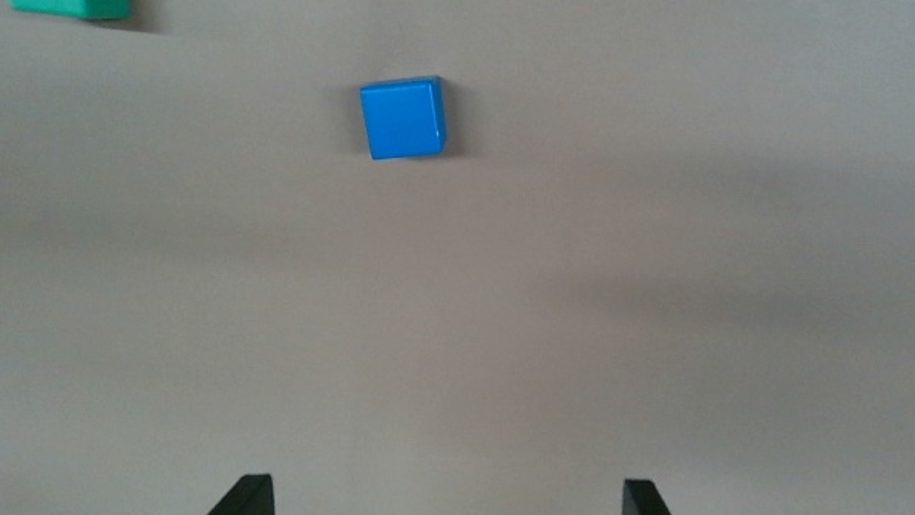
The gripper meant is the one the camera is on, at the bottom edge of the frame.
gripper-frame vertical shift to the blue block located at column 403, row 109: Up: 14.5 centimetres.
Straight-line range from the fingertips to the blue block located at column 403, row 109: 30.0 centimetres.
